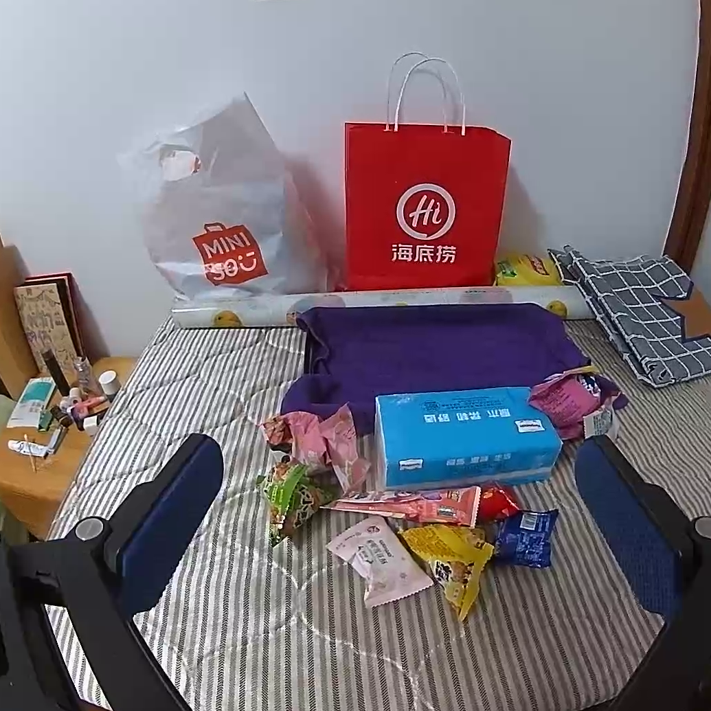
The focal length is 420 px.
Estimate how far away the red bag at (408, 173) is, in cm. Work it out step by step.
Actual size: about 22.9 cm
Edges: (344, 174), (507, 172)
Size in pixels = sqrt((507 - 344)^2 + (174 - 172)^2) = 163 px
Depth = focal length * actual size / size in pixels = 420 * 22.9 / 163 = 59.0 cm
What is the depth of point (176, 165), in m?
0.444
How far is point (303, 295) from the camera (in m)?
0.586
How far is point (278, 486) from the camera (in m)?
0.293
